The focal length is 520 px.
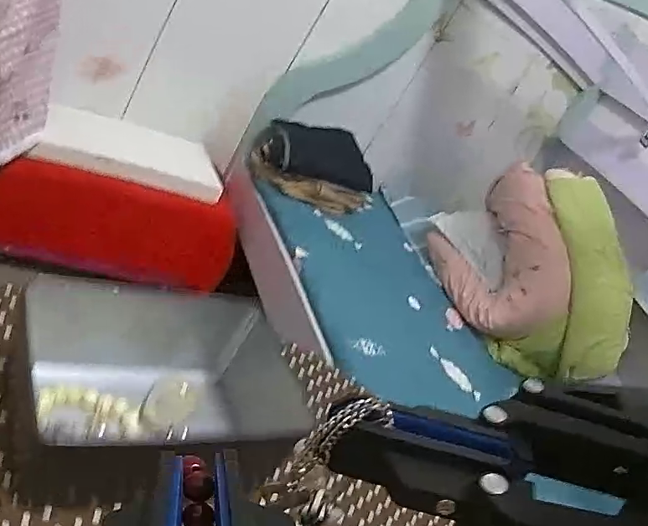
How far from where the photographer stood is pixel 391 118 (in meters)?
1.79

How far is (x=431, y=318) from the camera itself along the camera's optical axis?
1.39m

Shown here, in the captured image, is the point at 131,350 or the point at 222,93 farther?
the point at 222,93

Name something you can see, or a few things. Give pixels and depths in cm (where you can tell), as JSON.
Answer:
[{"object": "pale yellow bead bracelet", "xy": [90, 407]}, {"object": "grey metal tin", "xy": [267, 379], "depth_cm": 29.9}, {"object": "dark red bead bracelet", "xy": [194, 504]}, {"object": "chain", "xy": [333, 436]}]

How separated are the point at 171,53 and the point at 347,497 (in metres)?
1.42

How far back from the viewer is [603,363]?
1420 mm

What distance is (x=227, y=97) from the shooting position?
5.136ft

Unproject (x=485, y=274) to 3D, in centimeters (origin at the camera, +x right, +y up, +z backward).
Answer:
(50.1, -2.2, -154.8)

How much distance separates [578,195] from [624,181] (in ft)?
1.32

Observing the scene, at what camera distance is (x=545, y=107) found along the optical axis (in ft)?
6.43

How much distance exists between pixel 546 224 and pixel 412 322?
0.55m

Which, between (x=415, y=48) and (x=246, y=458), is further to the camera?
(x=415, y=48)

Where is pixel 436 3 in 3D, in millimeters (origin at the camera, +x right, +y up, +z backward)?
(411, 857, -1549)

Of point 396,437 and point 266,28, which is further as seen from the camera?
point 266,28

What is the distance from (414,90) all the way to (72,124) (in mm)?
1127

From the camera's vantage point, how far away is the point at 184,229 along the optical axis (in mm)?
1369

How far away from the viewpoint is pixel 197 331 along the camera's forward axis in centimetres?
30.6

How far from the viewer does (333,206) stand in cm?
155.3
